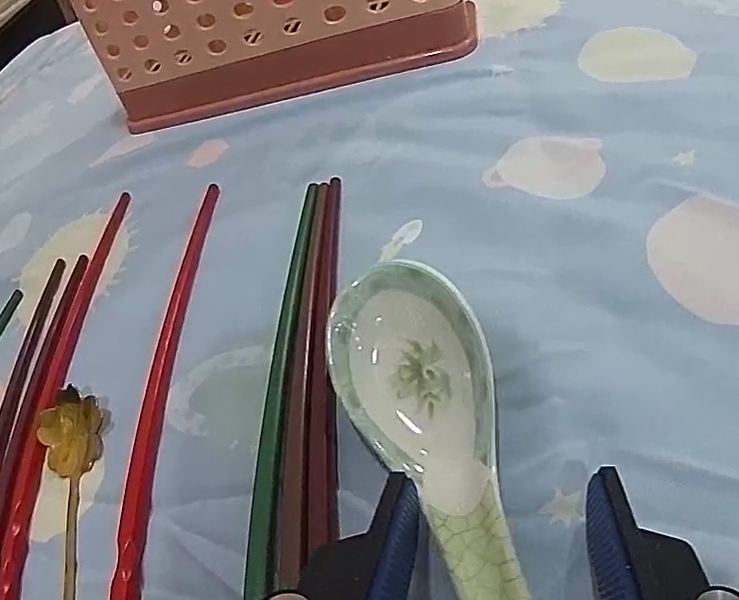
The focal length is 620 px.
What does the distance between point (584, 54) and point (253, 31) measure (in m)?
0.148

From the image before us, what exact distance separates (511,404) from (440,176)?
9.3 centimetres

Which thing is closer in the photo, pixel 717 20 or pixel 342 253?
pixel 342 253

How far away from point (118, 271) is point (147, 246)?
1.5 cm

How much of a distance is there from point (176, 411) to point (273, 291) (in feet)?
0.159

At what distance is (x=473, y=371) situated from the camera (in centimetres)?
14.1

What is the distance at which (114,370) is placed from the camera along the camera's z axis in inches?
7.67

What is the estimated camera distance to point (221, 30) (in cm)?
25.8

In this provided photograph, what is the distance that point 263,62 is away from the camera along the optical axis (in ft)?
0.886

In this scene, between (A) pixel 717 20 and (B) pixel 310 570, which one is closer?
(B) pixel 310 570

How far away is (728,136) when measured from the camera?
0.606ft

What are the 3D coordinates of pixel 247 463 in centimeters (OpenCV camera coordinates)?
(-3.3, 4.2, 15.7)

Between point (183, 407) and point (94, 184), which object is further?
point (94, 184)

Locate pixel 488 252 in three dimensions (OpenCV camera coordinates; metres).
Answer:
(0.035, -0.014, 0.179)

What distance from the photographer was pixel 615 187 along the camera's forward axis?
0.598 ft

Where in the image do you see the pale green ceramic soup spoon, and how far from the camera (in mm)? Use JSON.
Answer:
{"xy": [447, 466], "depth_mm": 133}

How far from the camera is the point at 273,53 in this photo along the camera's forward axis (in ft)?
0.874

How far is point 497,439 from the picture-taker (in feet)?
0.459
